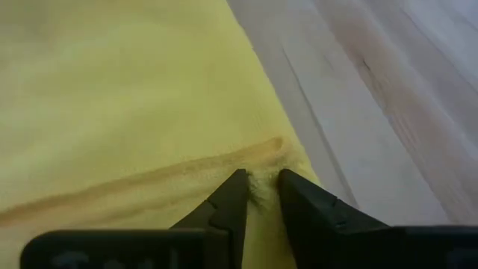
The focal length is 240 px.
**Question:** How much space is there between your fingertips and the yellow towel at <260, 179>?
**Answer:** 0.002 m from the fingertips.

